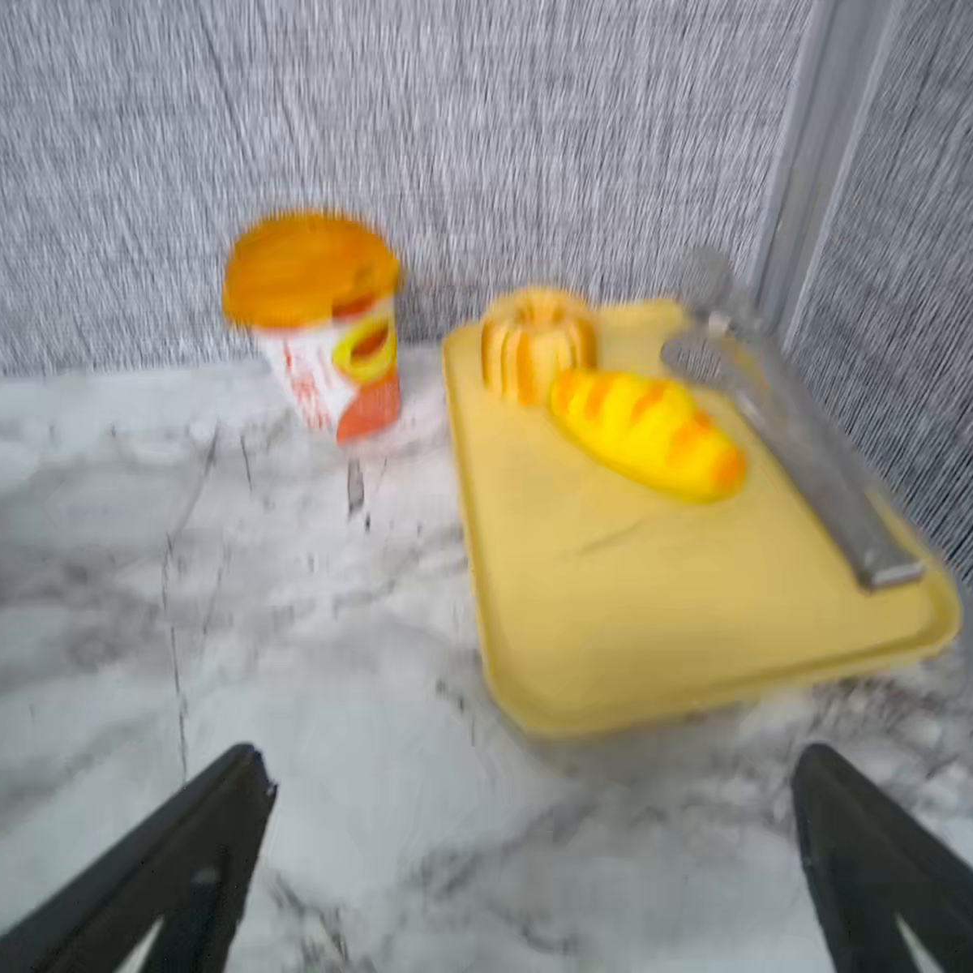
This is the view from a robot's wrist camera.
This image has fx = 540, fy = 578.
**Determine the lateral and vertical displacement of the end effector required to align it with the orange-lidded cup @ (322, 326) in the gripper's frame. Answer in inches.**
To center the orange-lidded cup @ (322, 326) on the tool axis, the gripper moves 4.6 inches to the left and 0.9 inches up.

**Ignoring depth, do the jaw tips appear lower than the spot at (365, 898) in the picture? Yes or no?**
No.

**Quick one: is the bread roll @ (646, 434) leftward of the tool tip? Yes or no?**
No

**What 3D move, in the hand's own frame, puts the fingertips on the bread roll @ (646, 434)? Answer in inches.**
The hand-frame displacement from the fingertips to the bread roll @ (646, 434) is 2.4 inches to the right, 1.3 inches down and 8.9 inches forward.

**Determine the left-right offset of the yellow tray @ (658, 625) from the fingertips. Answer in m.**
Roughly 0.057 meters to the right for the yellow tray @ (658, 625).

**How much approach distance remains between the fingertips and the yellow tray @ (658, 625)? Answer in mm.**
139 millimeters in the pointing direction.

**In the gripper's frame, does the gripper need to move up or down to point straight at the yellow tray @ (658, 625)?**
In the gripper frame, the vertical direction toward the yellow tray @ (658, 625) is down.

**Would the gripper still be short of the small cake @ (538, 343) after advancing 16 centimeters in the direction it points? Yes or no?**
Yes

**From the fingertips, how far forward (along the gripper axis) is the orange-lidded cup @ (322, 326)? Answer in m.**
0.230 meters along the approach axis.

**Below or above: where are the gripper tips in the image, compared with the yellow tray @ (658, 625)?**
In the image, the gripper tips are below the yellow tray @ (658, 625).

